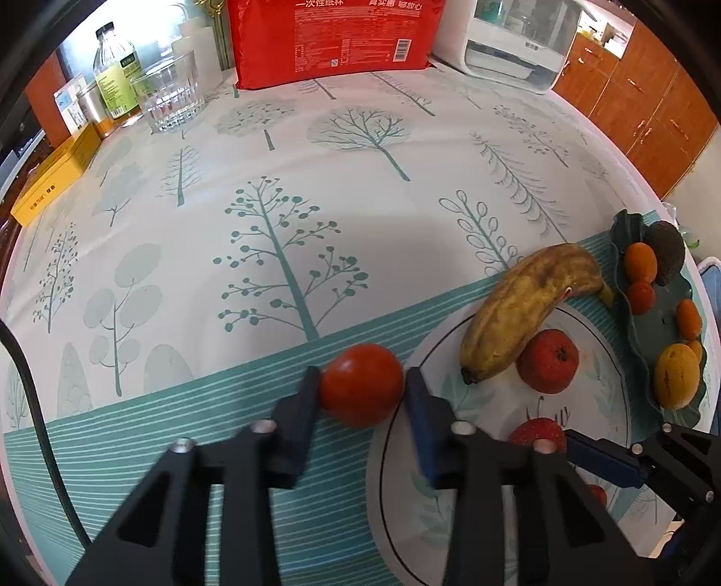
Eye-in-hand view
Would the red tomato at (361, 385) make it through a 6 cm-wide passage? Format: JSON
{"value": true}
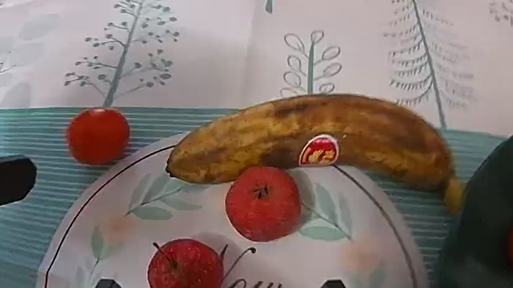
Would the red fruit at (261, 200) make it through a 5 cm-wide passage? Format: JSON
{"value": true}
